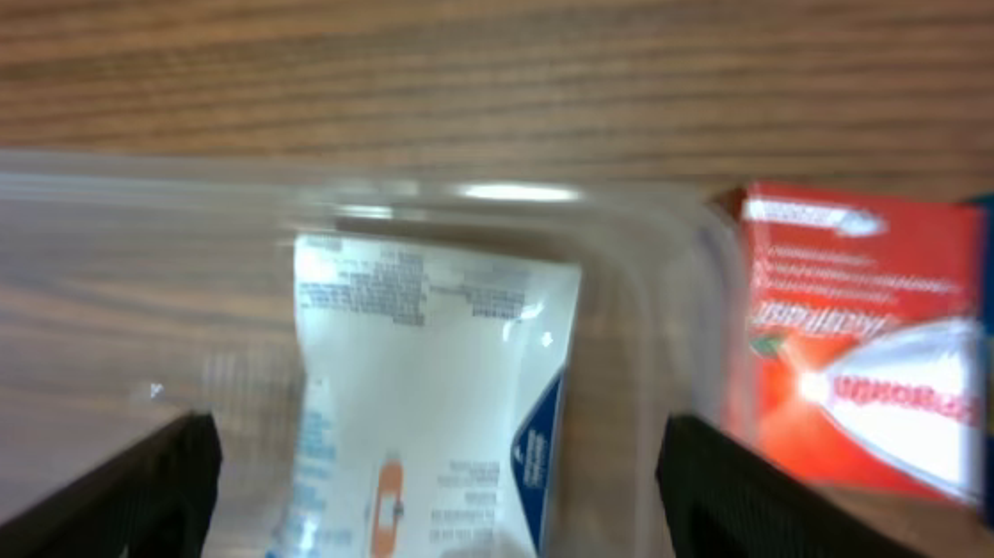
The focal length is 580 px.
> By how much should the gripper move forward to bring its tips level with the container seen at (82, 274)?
10.8 cm
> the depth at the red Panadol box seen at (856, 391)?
16.6 cm
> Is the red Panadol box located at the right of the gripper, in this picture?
yes
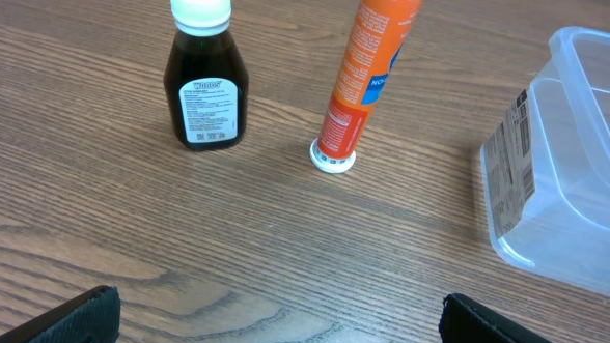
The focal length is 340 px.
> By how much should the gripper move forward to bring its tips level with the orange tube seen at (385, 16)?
10.1 cm
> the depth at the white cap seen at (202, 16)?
16.7 cm
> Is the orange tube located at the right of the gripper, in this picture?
yes
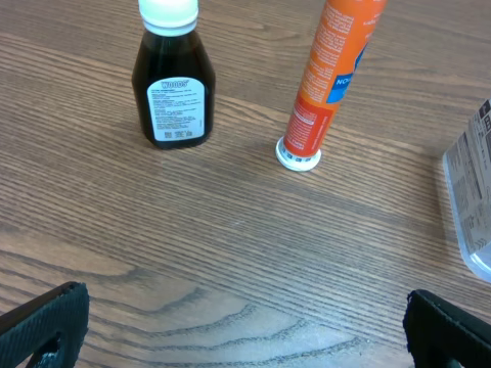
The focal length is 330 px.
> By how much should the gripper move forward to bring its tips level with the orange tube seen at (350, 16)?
10.1 cm
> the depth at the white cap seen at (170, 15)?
16.7 cm
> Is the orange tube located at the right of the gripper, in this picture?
yes
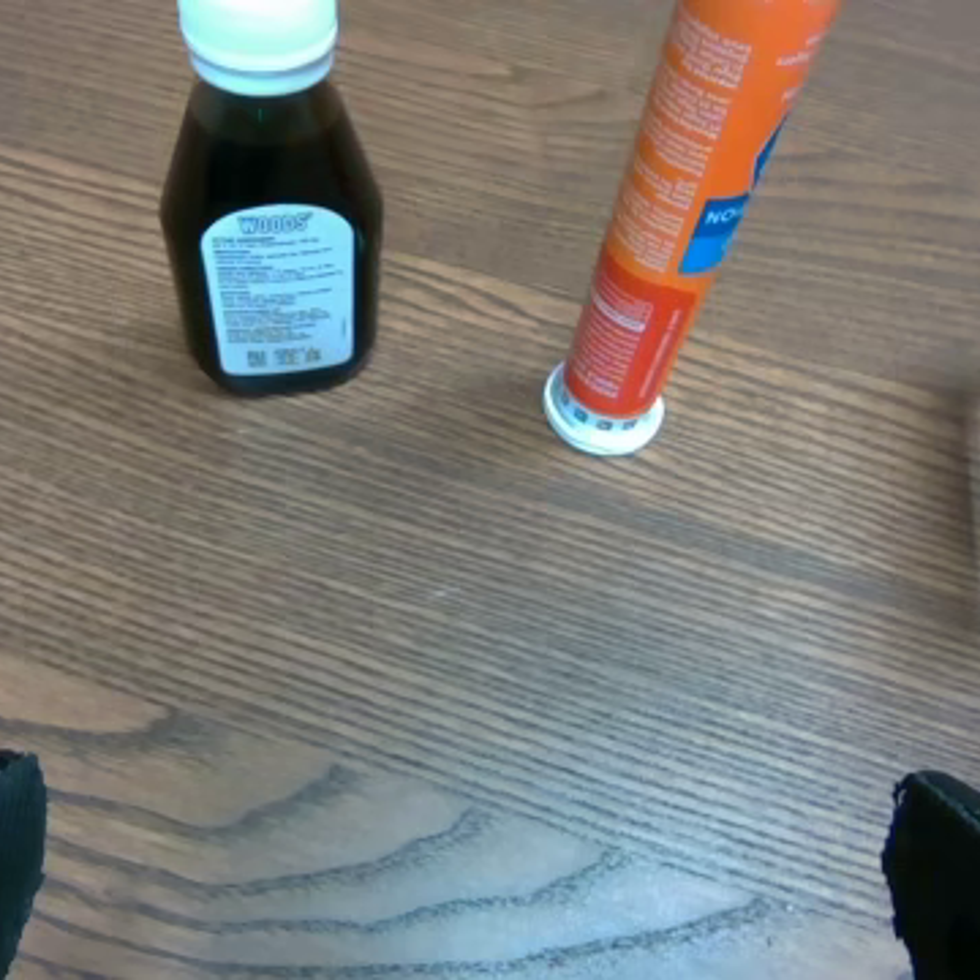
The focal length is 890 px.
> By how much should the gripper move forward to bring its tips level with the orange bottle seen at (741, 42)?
10.1 cm
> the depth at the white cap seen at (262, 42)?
16.7 cm
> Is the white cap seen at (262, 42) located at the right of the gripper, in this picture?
no
